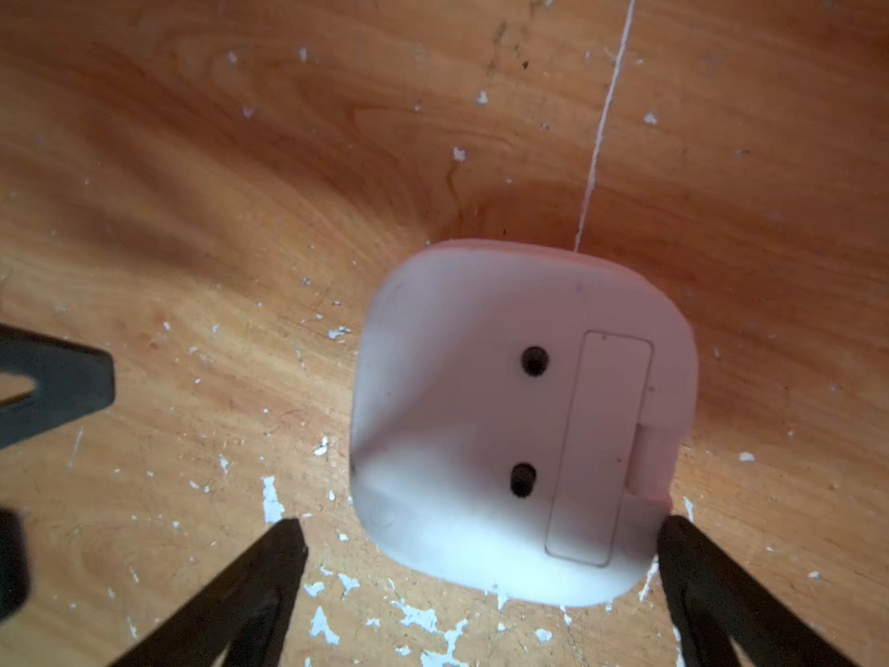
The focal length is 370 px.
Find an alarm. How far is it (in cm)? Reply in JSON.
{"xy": [509, 421], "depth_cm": 9.6}
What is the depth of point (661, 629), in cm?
14.3
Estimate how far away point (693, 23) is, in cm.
11.7
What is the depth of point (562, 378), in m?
0.094
